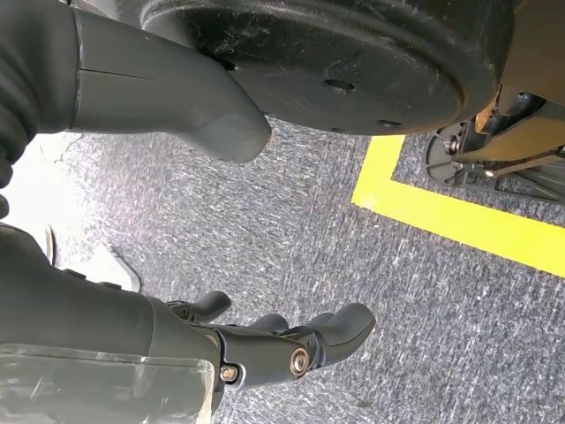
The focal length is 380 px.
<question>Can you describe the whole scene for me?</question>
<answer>A dark robotic hand with jointed fingers reaches in from the left above a speckled grey floor. A large black rounded part with small holes is at the top, and some dark mechanical parts are at the upper right. Yellow marking runs across the floor on the right, and bright light washes out part of the left side.</answer>
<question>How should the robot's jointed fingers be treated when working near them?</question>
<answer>Keep them from knocking against hard surfaces, and don't force their joints to bend.</answer>
<question>i need the depth for the carpeted floor at (470, 352)
Report lengths in cm.</question>
<answer>About 54.7 cm</answer>
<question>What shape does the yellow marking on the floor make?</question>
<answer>An L-shaped corner</answer>
